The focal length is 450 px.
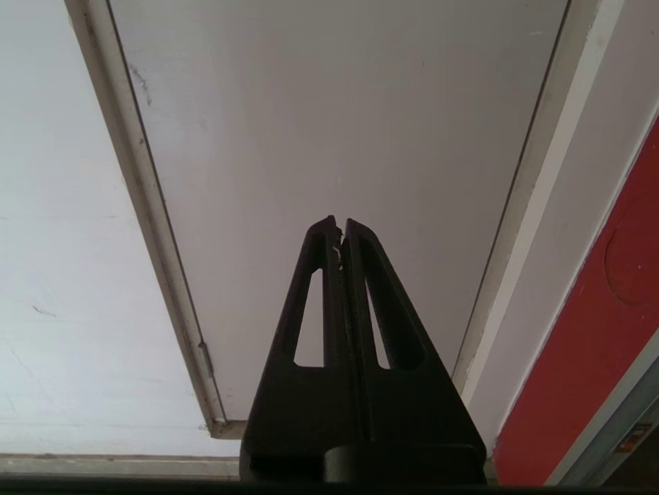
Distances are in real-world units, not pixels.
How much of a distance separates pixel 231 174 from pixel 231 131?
6.4 cm

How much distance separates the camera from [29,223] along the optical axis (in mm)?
634

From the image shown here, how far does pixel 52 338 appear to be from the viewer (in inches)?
31.53

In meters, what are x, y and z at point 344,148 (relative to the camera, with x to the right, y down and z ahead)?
(0.021, -0.133, 0.600)

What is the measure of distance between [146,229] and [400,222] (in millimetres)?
382

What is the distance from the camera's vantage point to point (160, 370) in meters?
0.87

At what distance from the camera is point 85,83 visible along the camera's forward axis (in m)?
0.51

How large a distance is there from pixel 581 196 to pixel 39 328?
91.0cm

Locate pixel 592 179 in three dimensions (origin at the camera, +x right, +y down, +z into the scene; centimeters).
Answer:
(34.2, -8.9, 59.8)

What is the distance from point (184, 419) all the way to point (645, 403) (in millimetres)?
852

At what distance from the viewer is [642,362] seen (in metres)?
0.56

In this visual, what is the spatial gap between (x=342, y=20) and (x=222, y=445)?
96.5 cm

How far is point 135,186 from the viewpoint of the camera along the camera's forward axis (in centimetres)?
61.4

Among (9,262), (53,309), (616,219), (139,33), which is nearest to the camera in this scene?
(139,33)

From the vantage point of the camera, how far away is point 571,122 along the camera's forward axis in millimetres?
559

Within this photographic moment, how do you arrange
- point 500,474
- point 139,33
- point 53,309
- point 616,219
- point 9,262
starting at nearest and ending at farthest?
point 139,33 → point 616,219 → point 9,262 → point 53,309 → point 500,474

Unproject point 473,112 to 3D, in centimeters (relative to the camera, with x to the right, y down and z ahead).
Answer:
(18.2, -17.0, 57.3)

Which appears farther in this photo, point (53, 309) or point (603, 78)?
point (53, 309)

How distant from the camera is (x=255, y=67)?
530 millimetres

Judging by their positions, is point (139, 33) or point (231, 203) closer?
point (139, 33)

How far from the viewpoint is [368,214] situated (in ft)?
2.19

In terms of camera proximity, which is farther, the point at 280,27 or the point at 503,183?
the point at 503,183

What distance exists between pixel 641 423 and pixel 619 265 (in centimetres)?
23.0
